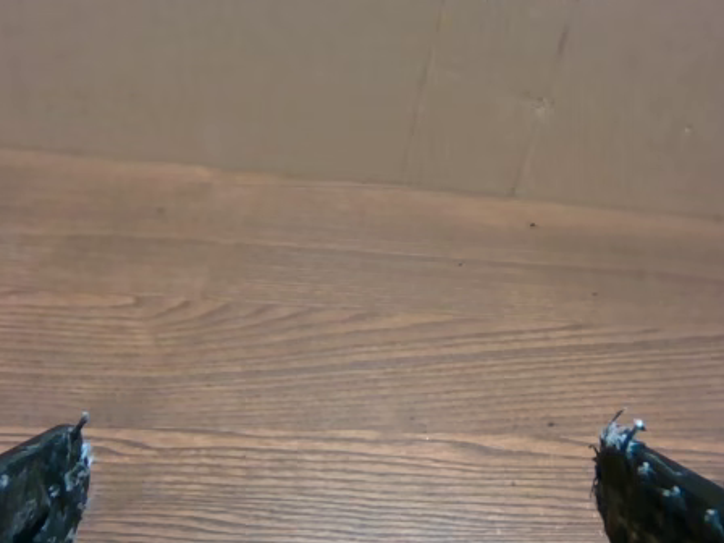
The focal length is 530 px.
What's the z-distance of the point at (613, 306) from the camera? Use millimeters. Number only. 486
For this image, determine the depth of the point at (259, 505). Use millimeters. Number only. 270
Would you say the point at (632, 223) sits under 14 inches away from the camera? no
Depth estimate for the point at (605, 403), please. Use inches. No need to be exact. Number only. 15
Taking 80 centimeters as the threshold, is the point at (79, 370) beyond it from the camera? no
